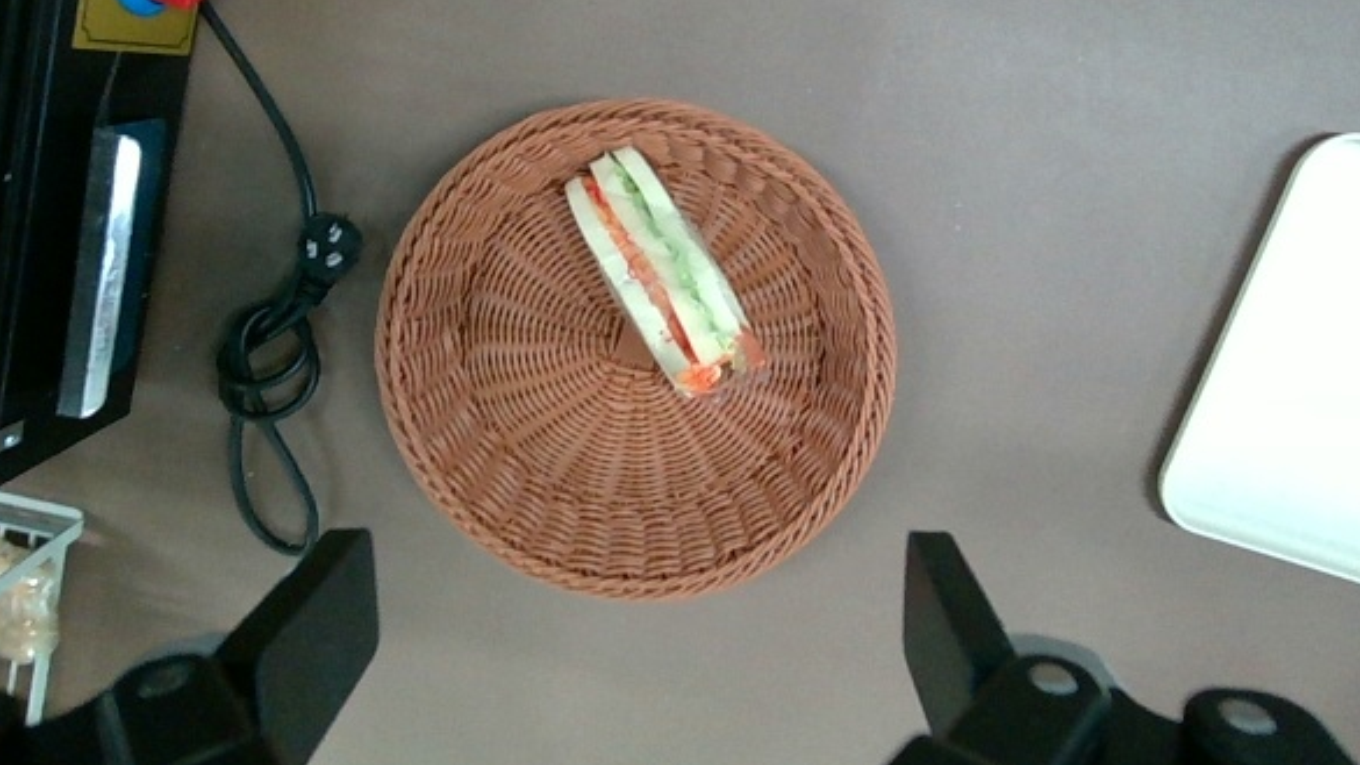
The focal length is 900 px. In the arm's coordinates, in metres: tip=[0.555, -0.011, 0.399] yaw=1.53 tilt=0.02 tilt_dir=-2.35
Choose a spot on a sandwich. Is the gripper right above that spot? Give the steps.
Sandwich: at (661, 270)
Going straight down, the gripper lands at: (695, 267)
Gap right in the image ~ -0.018 m
Gap up in the image ~ -0.002 m
Image right, in the arm's axes = (cos(yaw), sin(yaw)) = (cos(1.53), sin(1.53)) = (0.041, 0.999)
Image up, in the arm's axes = (-sin(yaw), cos(yaw)) = (-0.999, 0.041)
Move = gap right * image right + gap up * image up = -0.018 * (0.041, 0.999) + (-0.002) * (-0.999, 0.041) = (0.001, -0.018) m
New position = tip + move = (0.555, -0.011) + (0.001, -0.018) = (0.556, -0.029) m
Distance to move = sqrt(0.001**2 + (-0.018)**2) = 0.018 m
Lined up (within 0.02 m)? 0.018 < 0.02, so yes
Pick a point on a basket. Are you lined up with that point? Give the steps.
Basket: at (480, 452)
Going straight down, the gripper lands at: (695, 267)
Gap right in the image ~ -0.138 m
Gap up in the image ~ -0.128 m
Image right, in the arm's axes = (cos(yaw), sin(yaw)) = (cos(1.53), sin(1.53)) = (0.041, 0.999)
Image up, in the arm's axes = (-sin(yaw), cos(yaw)) = (-0.999, 0.041)
Move = gap right * image right + gap up * image up = -0.138 * (0.041, 0.999) + (-0.128) * (-0.999, 0.041) = (0.122, -0.143) m
New position = tip + move = (0.555, -0.011) + (0.122, -0.143) = (0.677, -0.154) m
Distance to move = sqrt(0.122**2 + (-0.143)**2) = 0.188 m
Lined up (within 0.02 m)? 0.188 >= 0.02, so no
